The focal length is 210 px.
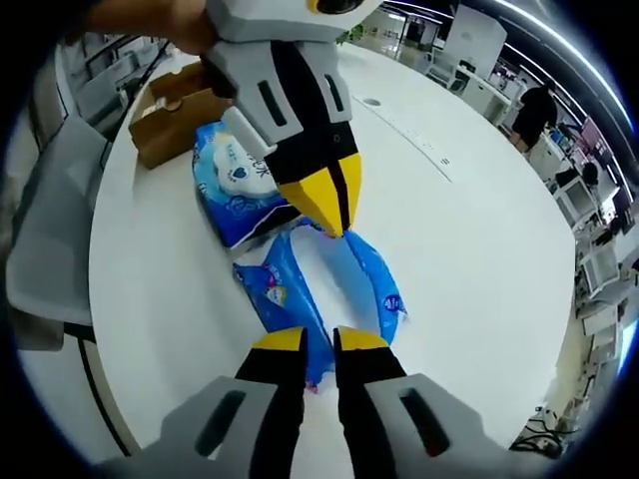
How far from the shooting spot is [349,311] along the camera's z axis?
0.182m

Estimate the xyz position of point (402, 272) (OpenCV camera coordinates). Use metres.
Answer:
(0.086, 0.039, 0.206)

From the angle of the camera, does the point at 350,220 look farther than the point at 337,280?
No

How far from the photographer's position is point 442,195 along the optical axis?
27.0 centimetres

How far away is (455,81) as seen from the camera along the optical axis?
1.837 m

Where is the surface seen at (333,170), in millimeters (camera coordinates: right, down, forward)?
(8, -38, 119)

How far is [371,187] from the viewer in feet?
0.848

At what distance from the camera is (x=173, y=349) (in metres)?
0.141

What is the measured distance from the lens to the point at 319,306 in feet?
0.597

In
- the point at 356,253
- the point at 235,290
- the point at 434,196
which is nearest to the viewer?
the point at 356,253

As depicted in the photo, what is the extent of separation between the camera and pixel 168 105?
1.140ft

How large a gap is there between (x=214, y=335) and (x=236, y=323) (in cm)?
2.5

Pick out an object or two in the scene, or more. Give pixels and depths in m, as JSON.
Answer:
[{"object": "white tabletop", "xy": [479, 239], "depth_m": 0.240}, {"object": "brown shoe box", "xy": [175, 120], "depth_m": 0.210}]

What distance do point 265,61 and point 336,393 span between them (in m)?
0.237

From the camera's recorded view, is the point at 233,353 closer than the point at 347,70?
Yes

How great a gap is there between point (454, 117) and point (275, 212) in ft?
1.994

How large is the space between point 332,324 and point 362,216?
0.405 feet

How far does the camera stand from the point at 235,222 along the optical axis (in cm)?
17.6
